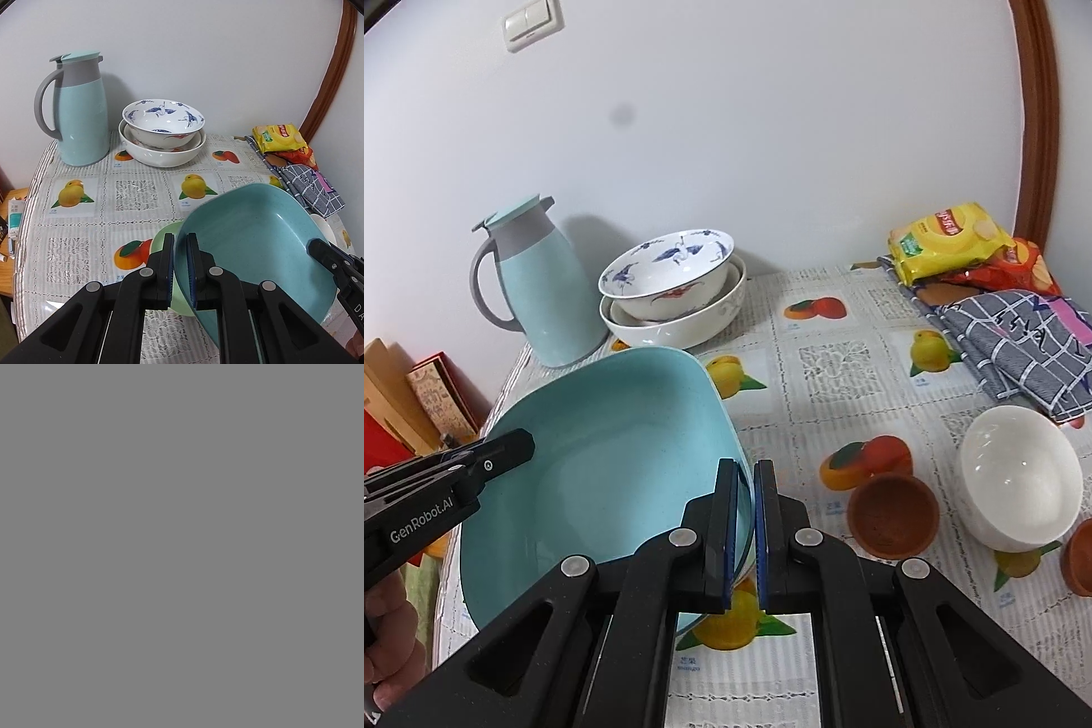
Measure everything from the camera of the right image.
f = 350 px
how far between the folded checked cloth located at (1041, 348) and the white bowl located at (1018, 482)
[A] 11.4 inches [B] 7.0 inches [C] 4.4 inches [D] 18.3 inches
[B]
how far between the spot at pixel (691, 448) and the teal dish located at (604, 471)
[A] 1.9 inches [B] 0.9 inches [C] 0.4 inches [D] 4.1 inches
[A]
how far between the spot at pixel (664, 143) and the spot at pixel (520, 185)
[A] 9.3 inches [B] 15.3 inches [C] 5.6 inches [D] 25.3 inches
[A]
how far between the spot at pixel (908, 221) and the spot at pixel (774, 461)
[A] 18.3 inches [B] 33.3 inches
[A]
how far between the spot at pixel (991, 525) and the spot at pixel (1017, 295)
[A] 5.9 inches [B] 12.9 inches
[B]
Which is closest to the camera between the folded checked cloth located at (1041, 348) and the white bowl located at (1018, 482)?
[A] the folded checked cloth [B] the white bowl
[B]
